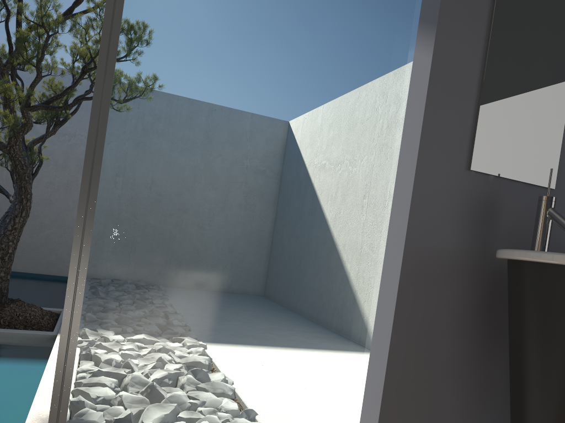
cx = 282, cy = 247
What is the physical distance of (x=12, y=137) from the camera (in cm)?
370

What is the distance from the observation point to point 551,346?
3.61 ft

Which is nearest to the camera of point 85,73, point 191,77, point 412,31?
point 191,77

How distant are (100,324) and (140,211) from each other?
1.03 feet

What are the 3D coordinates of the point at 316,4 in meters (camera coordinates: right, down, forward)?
(0.10, -0.71, 1.42)

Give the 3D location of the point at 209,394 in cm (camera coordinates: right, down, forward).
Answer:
(-21, 42, 139)

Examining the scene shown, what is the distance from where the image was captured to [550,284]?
1098 millimetres

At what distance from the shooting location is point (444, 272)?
1.50m

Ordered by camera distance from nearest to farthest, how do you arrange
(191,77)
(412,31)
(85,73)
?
(191,77)
(412,31)
(85,73)

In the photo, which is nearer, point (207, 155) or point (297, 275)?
point (207, 155)

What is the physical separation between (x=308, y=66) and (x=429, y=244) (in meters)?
0.64

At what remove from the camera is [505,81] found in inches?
59.8

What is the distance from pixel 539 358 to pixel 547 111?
0.87 m

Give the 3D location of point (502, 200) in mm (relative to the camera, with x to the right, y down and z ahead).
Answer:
(705, -148, 1560)

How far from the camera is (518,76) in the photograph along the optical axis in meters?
1.53

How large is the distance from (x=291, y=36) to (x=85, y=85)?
6.03 meters

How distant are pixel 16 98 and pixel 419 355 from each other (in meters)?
2.94

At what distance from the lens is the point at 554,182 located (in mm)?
1615

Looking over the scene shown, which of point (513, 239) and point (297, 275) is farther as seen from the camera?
point (513, 239)

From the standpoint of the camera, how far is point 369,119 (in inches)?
59.3

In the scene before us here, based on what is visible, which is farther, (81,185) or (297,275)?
(297,275)

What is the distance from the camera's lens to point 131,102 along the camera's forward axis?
49.8 inches

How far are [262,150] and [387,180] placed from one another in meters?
0.42
